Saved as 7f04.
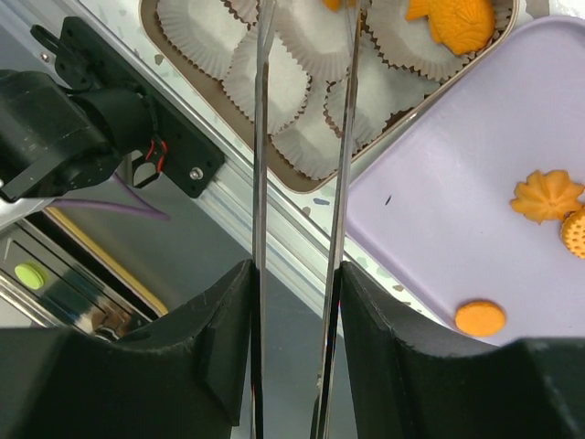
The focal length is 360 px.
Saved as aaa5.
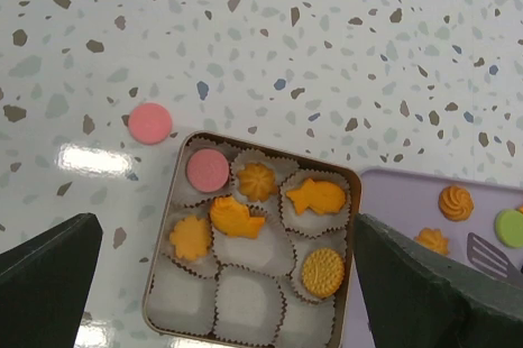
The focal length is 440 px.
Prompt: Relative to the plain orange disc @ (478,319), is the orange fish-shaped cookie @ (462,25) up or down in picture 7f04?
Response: up

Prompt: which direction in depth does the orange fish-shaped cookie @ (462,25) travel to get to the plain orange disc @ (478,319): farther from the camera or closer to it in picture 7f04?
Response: farther

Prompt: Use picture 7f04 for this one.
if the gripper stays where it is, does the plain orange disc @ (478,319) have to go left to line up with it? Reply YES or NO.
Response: YES

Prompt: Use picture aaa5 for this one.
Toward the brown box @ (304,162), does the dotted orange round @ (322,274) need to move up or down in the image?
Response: up

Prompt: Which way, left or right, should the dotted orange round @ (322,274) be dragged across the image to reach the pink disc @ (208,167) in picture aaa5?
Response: left

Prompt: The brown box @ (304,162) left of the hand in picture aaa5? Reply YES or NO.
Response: NO

